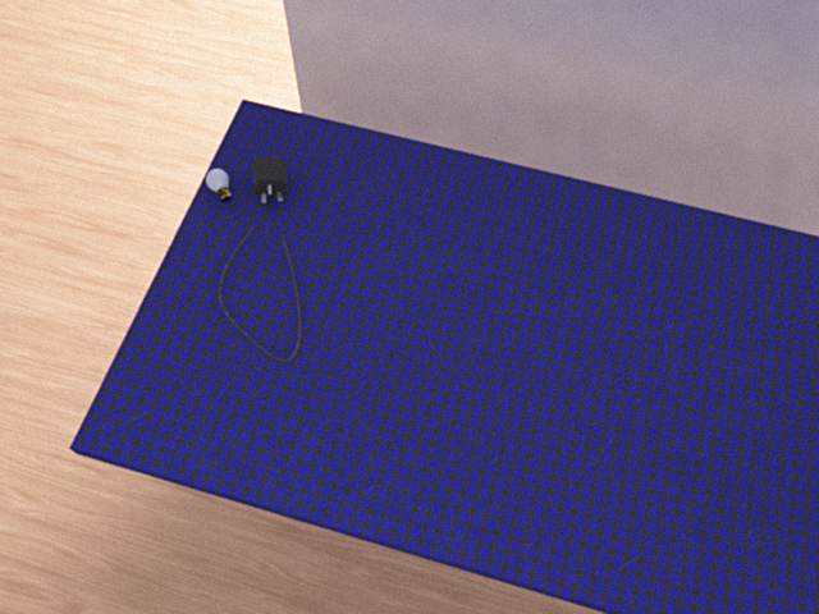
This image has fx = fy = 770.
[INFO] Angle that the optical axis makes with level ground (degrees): 64 deg
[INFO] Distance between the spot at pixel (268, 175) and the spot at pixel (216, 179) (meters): 0.076 m
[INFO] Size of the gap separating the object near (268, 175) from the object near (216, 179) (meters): 0.033 m
